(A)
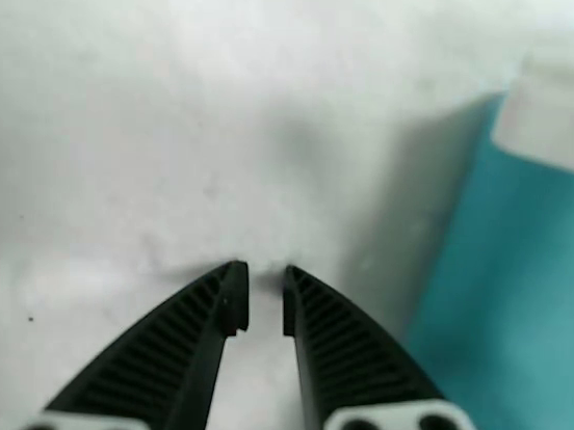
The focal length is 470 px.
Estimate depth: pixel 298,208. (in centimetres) 14 cm
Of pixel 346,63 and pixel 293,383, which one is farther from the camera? pixel 293,383
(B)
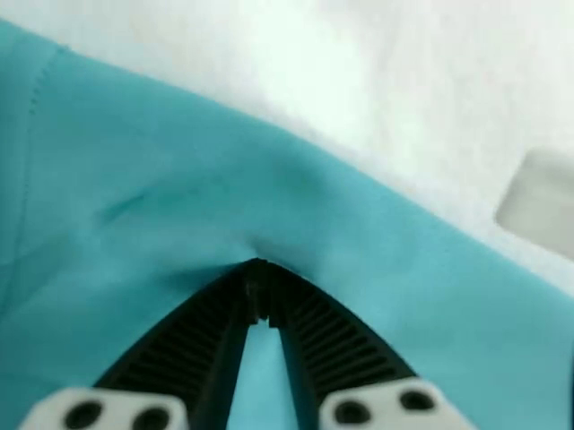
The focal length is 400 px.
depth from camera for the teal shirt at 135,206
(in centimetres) 13 cm
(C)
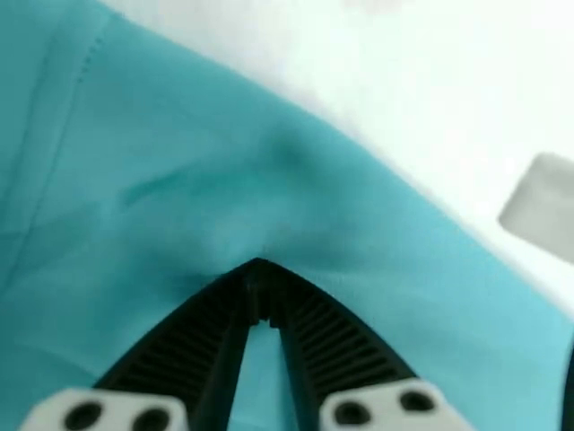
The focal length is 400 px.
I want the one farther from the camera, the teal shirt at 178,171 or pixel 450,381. pixel 450,381
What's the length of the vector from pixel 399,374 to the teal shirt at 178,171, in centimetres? 9 cm
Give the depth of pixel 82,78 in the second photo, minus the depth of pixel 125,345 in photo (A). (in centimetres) 3 cm
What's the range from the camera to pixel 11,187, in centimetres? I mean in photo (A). 13 cm
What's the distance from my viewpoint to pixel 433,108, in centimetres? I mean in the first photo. 12 cm
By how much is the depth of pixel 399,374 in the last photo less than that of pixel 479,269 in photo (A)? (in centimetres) 4 cm
